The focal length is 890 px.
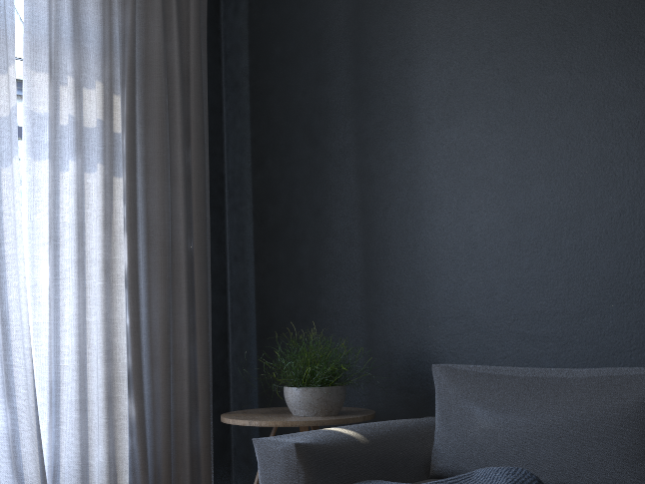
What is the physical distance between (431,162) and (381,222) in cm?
33

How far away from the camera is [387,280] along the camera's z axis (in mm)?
3622

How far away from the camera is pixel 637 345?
292 centimetres

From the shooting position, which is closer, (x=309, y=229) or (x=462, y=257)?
(x=462, y=257)

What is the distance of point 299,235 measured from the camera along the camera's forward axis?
13.1 feet

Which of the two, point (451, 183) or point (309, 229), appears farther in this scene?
point (309, 229)

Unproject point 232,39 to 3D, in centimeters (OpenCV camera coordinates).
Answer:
(-45, -100, 436)

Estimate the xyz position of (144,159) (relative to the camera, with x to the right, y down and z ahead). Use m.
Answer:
(-0.77, -0.36, 3.79)

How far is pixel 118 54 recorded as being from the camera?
368 centimetres

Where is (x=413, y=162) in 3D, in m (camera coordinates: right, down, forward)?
(0.36, -0.32, 3.56)

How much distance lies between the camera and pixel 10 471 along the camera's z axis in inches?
125

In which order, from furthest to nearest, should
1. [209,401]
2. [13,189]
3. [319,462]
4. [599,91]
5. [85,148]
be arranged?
1. [209,401]
2. [85,148]
3. [13,189]
4. [599,91]
5. [319,462]

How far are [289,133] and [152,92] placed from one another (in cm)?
65

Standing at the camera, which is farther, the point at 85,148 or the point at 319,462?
the point at 85,148

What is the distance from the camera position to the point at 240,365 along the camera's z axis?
421 cm

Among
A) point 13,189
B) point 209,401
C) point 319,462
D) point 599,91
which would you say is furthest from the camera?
point 209,401

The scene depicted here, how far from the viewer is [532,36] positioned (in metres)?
3.23

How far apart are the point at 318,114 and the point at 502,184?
1005 millimetres

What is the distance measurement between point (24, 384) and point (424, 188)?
1703mm

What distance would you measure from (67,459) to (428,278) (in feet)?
5.17

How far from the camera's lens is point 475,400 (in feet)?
9.44

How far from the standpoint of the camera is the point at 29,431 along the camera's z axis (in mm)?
3197

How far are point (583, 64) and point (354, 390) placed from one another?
1567 millimetres
